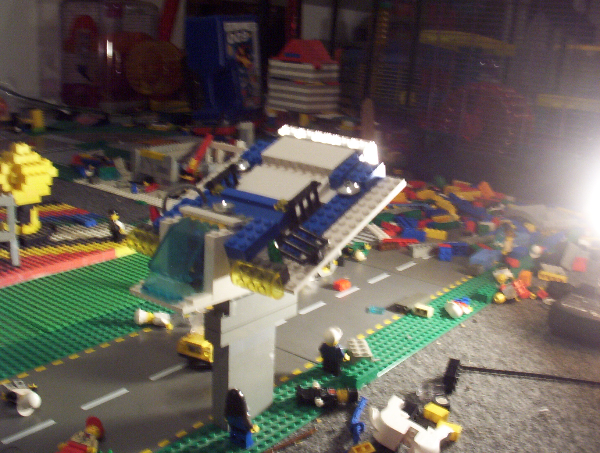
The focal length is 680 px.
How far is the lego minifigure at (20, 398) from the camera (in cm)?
50.3
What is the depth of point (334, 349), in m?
0.55
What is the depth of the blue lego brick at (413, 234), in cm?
95.9
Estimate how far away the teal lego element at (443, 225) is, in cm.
101.4
